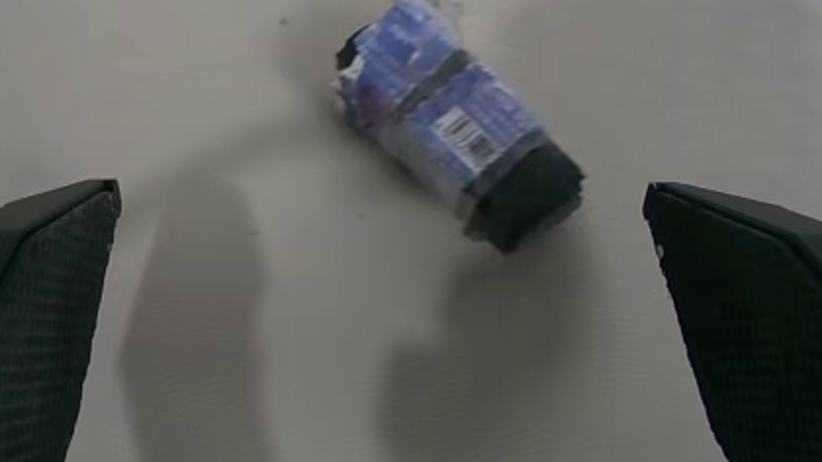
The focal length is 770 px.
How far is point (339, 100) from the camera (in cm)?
12.3
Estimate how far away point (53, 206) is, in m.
0.085
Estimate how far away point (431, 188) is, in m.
0.117
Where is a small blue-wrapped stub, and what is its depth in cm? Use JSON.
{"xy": [413, 92], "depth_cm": 10.6}
